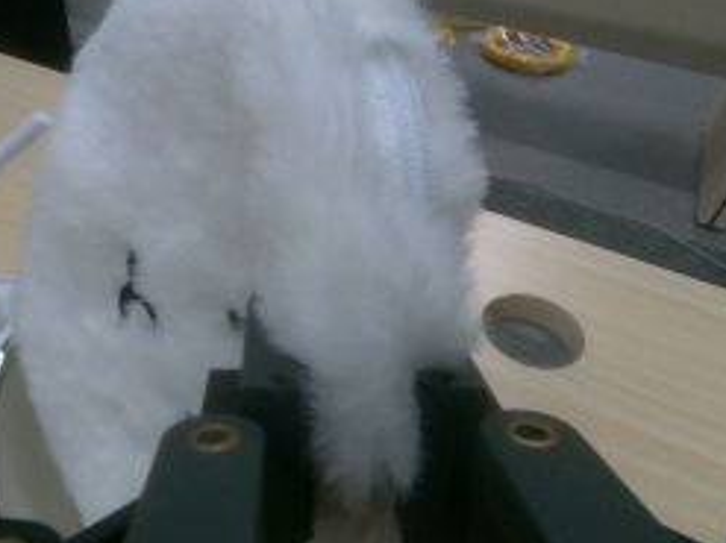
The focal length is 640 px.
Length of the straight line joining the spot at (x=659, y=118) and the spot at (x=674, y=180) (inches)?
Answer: Roughly 12.6 inches
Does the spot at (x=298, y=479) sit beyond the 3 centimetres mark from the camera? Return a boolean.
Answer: True
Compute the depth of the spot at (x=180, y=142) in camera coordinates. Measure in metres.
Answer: Roughly 0.092 metres
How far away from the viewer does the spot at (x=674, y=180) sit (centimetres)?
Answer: Roughly 170.3 centimetres
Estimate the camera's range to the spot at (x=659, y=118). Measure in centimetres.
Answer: Roughly 193.9 centimetres
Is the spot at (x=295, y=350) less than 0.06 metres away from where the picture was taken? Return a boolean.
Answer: False
